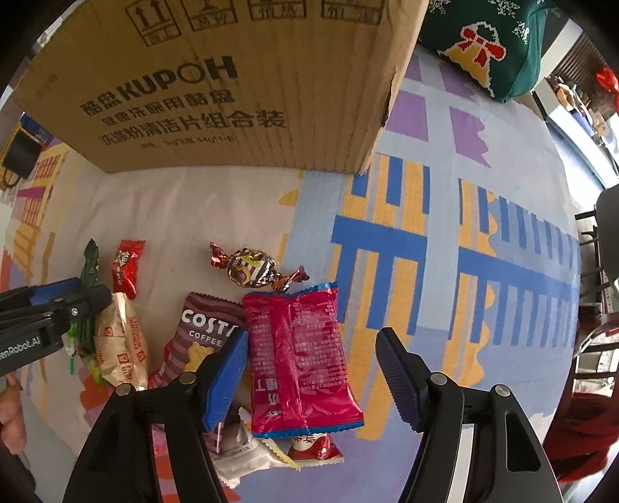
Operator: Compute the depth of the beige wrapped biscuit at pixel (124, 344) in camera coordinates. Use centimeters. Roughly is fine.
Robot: Approximately 9 cm.
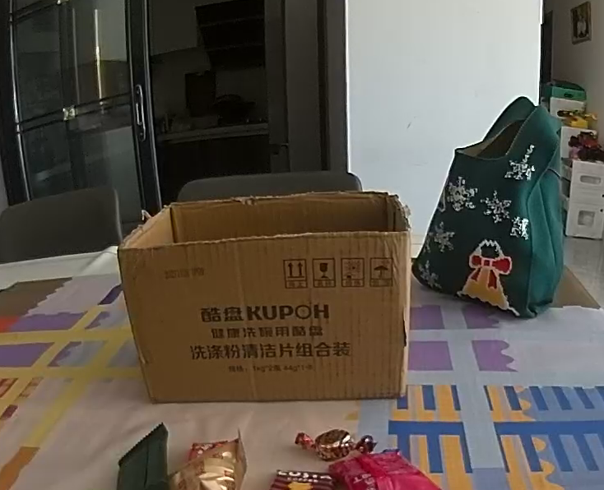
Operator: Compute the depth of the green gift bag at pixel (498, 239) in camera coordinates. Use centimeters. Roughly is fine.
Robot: Approximately 53 cm.
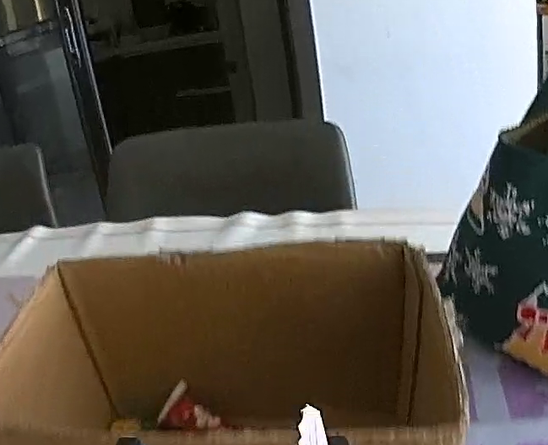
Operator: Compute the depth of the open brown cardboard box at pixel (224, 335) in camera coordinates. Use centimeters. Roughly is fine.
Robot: Approximately 33 cm.
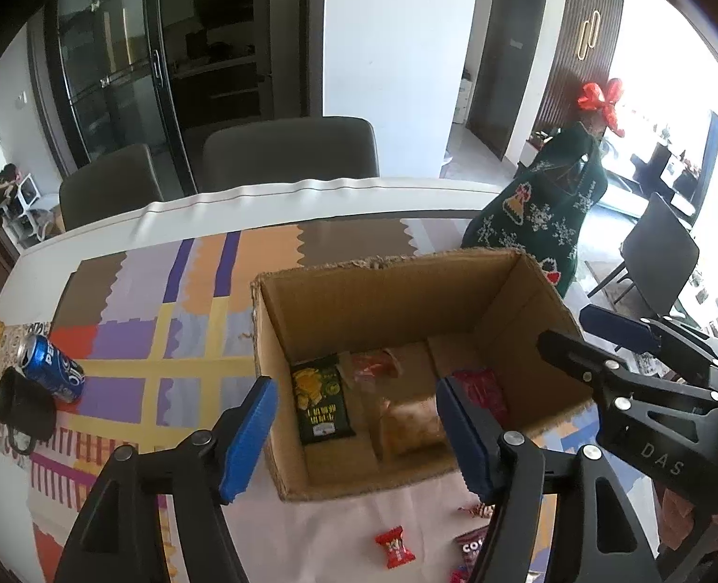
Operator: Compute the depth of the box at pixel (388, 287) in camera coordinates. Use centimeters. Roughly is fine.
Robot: Approximately 23 cm.
